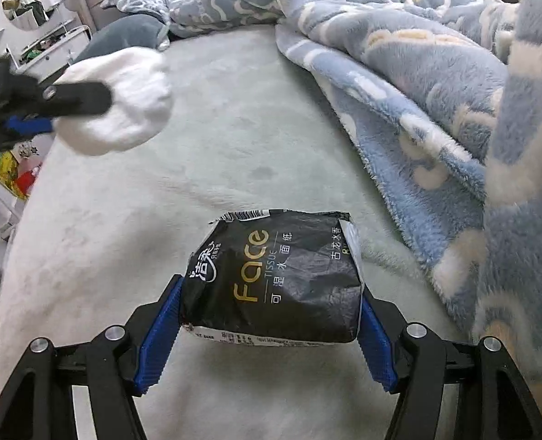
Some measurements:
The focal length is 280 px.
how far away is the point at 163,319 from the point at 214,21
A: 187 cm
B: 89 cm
B: 89 cm
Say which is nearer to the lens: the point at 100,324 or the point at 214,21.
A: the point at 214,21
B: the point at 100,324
B: the point at 100,324
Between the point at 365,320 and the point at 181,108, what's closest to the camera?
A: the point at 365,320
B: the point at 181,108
A: the point at 365,320
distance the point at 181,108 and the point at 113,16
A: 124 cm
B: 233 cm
A: 124 cm
